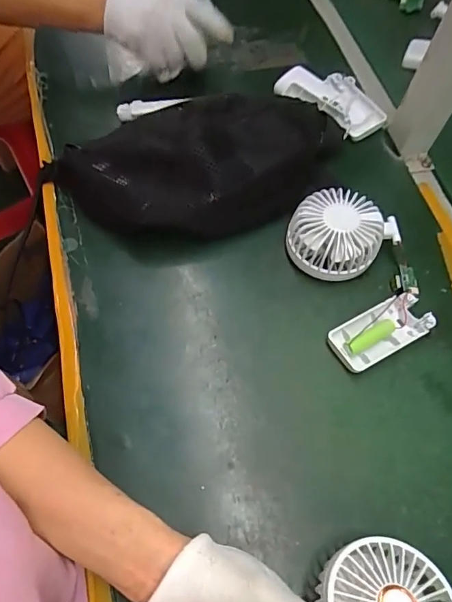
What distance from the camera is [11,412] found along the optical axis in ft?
1.055

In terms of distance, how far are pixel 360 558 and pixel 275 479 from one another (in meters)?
0.086

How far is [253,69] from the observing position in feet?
2.033

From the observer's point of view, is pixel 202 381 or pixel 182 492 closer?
pixel 182 492

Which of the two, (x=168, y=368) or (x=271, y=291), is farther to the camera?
(x=271, y=291)

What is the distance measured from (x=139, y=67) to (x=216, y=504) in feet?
1.798

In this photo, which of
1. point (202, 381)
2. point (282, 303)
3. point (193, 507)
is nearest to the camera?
point (193, 507)

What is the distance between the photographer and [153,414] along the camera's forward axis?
373 millimetres

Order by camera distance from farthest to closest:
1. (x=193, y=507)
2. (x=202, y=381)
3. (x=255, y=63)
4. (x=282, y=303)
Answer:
1. (x=255, y=63)
2. (x=282, y=303)
3. (x=202, y=381)
4. (x=193, y=507)

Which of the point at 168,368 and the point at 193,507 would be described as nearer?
the point at 193,507

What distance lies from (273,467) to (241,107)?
0.345 meters

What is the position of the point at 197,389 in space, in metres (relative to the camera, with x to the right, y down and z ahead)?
(-0.028, 0.083, 0.388)

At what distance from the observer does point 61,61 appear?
601mm

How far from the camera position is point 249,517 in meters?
0.338

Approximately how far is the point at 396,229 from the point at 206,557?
13.80 inches

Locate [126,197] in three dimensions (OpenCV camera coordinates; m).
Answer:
(-0.102, -0.098, 0.449)

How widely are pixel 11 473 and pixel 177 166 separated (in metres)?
0.316

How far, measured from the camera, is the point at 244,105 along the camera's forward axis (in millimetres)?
471

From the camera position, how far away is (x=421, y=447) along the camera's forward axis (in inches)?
14.90

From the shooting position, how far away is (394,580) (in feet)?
0.940

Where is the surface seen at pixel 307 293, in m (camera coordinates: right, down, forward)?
(0.077, -0.002, 0.454)

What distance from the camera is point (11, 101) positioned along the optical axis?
0.790 meters
